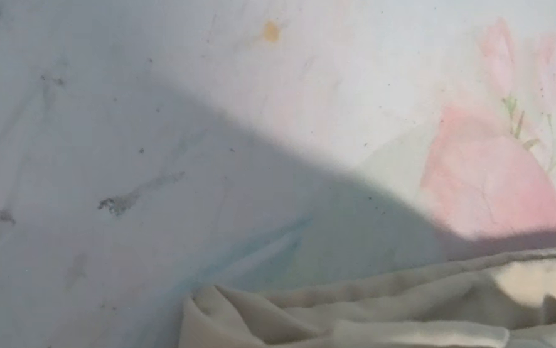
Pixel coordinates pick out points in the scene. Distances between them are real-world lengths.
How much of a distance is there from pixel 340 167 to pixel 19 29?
0.302 feet

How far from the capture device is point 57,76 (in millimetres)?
88

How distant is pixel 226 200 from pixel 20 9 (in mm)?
60

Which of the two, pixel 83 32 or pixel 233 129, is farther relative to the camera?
pixel 233 129

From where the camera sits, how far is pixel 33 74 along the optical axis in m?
0.086

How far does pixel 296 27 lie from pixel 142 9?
0.147ft

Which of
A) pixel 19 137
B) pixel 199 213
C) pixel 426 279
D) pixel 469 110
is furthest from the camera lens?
pixel 469 110

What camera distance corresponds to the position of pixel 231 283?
0.365 feet

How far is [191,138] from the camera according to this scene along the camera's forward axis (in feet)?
0.350

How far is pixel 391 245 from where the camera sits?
0.150m

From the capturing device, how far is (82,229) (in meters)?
0.089

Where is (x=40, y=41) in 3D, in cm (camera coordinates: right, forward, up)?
(-5.0, 8.7, 2.5)

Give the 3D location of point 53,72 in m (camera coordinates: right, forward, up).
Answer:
(-0.048, 0.088, 0.020)

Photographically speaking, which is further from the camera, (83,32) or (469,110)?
(469,110)

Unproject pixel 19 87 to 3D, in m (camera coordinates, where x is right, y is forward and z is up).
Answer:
(-0.053, 0.084, 0.016)

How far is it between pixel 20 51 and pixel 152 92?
0.093 ft

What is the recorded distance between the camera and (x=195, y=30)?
0.358ft

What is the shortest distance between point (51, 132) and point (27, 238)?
0.022 metres

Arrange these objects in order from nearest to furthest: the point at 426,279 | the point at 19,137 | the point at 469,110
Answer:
1. the point at 19,137
2. the point at 426,279
3. the point at 469,110

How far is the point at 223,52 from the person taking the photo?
11.4 cm

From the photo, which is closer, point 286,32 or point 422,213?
point 286,32

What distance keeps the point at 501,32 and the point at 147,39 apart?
14.8 cm

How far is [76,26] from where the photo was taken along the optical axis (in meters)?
0.092
